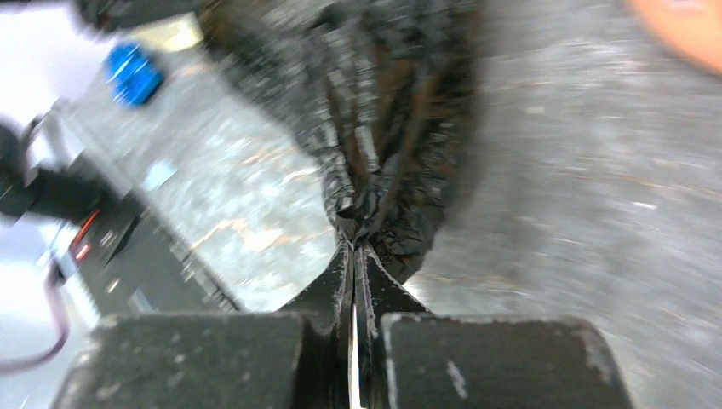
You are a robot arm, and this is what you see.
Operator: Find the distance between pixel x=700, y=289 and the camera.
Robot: approx. 0.166 metres
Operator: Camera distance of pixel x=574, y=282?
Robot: approx. 0.190 metres
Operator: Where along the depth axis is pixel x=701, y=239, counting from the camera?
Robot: approx. 0.171 metres
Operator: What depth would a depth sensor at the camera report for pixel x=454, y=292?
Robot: approx. 0.218 metres
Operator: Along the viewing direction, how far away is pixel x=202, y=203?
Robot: approx. 0.355 metres
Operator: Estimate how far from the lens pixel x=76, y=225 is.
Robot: approx. 0.424 metres
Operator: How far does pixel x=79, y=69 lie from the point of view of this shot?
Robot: approx. 0.629 metres
